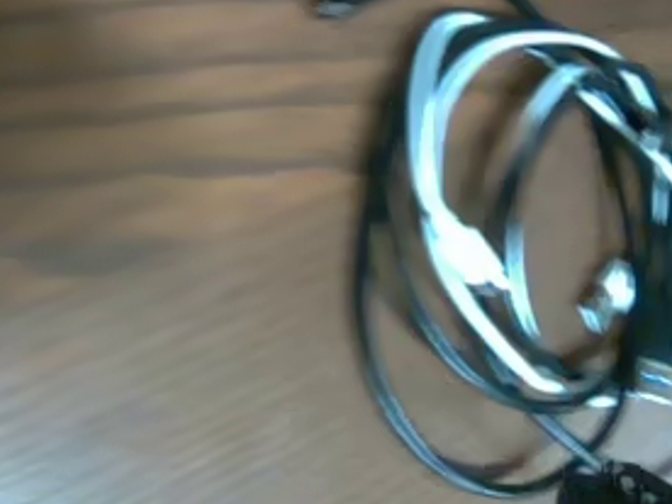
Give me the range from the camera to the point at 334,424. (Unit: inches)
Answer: The depth is 8.8 inches.
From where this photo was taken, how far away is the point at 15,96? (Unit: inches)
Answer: The point at 15,96 sits about 6.9 inches away.
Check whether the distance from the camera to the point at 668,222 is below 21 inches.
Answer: yep
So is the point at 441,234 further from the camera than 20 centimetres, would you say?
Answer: yep
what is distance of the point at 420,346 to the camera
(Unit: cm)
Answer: I'd say 24.4 centimetres.
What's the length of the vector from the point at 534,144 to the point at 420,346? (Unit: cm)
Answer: That's roughly 8.7 centimetres.
